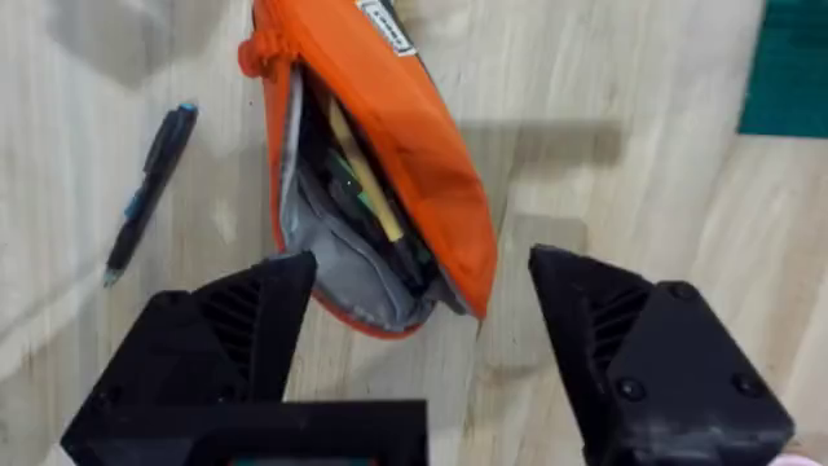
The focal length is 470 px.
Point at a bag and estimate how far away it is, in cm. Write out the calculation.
Location: (414, 168)
Opposite edges: (269, 183), (459, 137)
Span in the image = √((459 − 269)² + (183 − 137)²) = 195 px
Real span ≈ 9.9 cm
Depth = focal length × real span / span in the image = 470 × 9.9 / 195 = 23.9 cm
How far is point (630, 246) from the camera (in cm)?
32.6
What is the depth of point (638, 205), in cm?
32.0
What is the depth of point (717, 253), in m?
0.325
